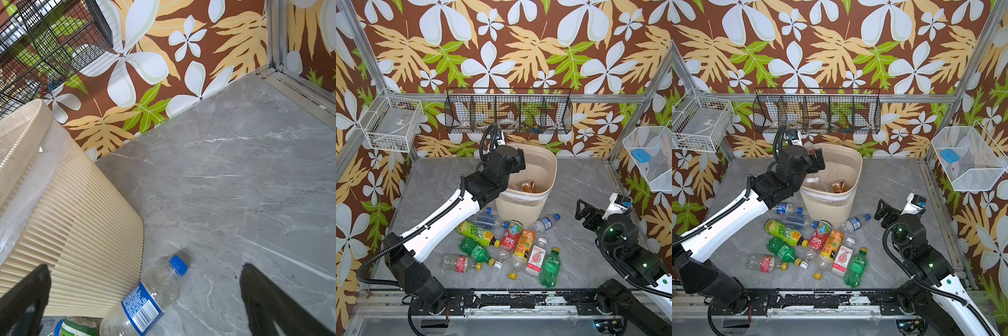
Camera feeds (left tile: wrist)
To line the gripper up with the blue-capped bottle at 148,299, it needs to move 0.009 m right.
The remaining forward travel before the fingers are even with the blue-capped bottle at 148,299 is 0.104 m.
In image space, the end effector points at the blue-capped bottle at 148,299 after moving down.
